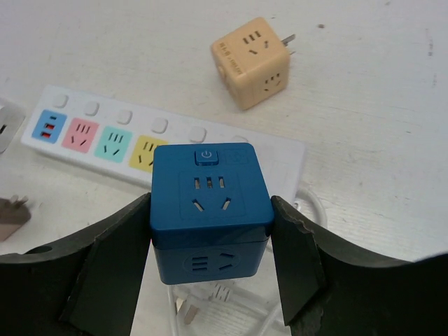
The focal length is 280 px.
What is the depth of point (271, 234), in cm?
14.1
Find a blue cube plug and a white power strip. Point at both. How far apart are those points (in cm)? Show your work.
Blue cube plug: at (212, 220), depth ≈ 12.6 cm
White power strip: at (105, 134), depth ≈ 28.3 cm
Offset across the image ≈ 13.3 cm
Depth offset = 28.3 − 12.6 = 15.7 cm
Straight-line distance = √(offset across the image² + depth offset²) = √(13.3² + 15.7²) = 20.6 cm
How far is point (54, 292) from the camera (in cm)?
6.1
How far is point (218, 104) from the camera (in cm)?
30.3
